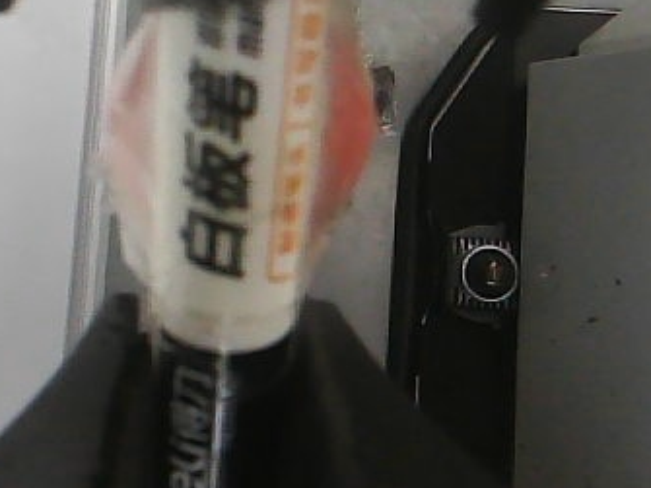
Q: Which object, pixel [593, 329] or pixel [504, 453], has more distance to the camera?
A: Pixel [504, 453], it's more distant.
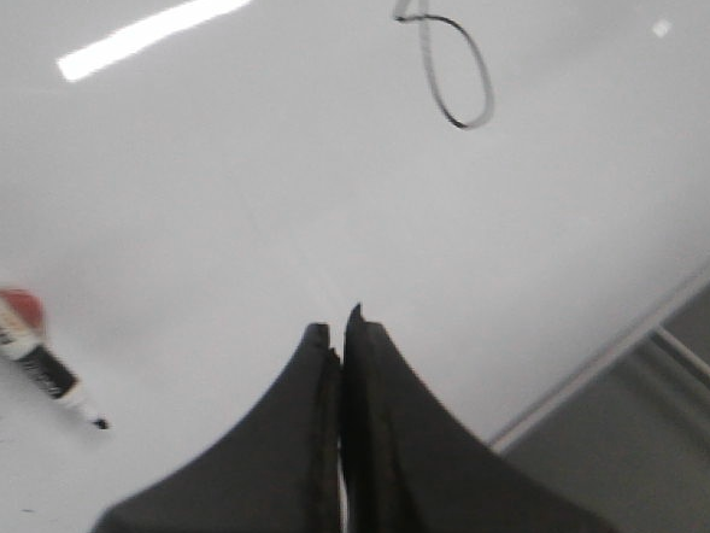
Q: Which object, pixel [620, 212] or pixel [74, 526], has more distance to the camera?
A: Pixel [620, 212], it's more distant.
